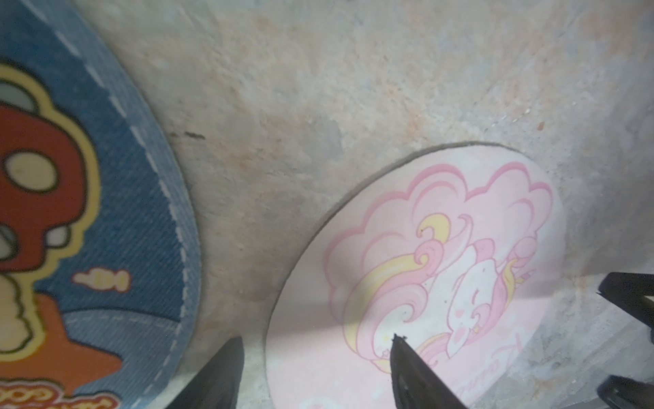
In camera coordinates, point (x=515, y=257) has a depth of 124 mm.
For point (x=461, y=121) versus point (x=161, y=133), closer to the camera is point (x=161, y=133).
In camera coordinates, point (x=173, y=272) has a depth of 75 mm.
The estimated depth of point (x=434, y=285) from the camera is 113 mm.
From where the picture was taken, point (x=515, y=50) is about 85 mm away.
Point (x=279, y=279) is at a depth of 88 mm.
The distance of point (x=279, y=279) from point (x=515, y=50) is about 120 mm.
